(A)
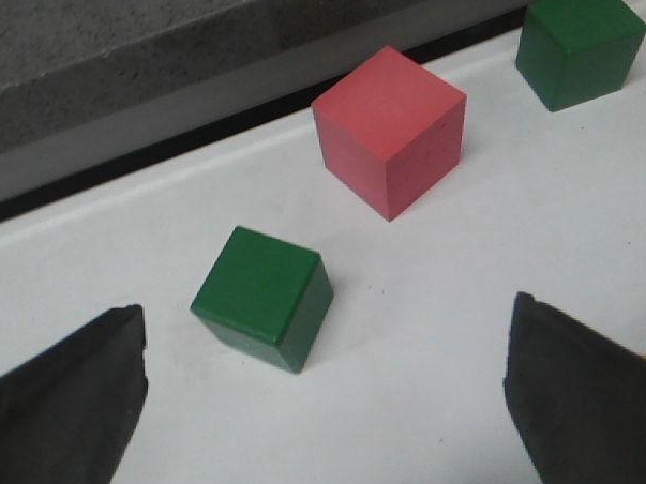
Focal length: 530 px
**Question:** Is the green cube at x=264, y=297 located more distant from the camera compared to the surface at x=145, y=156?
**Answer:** nope

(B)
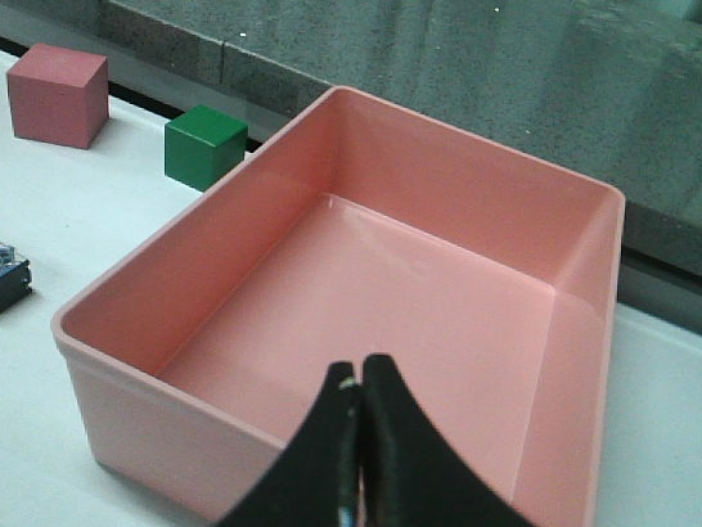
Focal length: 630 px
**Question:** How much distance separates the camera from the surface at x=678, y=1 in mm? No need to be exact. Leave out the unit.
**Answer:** 846

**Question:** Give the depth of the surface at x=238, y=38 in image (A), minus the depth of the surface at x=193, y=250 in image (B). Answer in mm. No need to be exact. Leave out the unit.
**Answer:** -60

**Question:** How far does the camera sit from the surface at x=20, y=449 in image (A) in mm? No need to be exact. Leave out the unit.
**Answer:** 72

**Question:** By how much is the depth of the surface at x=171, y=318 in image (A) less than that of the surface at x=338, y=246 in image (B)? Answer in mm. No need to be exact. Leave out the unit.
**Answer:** 199

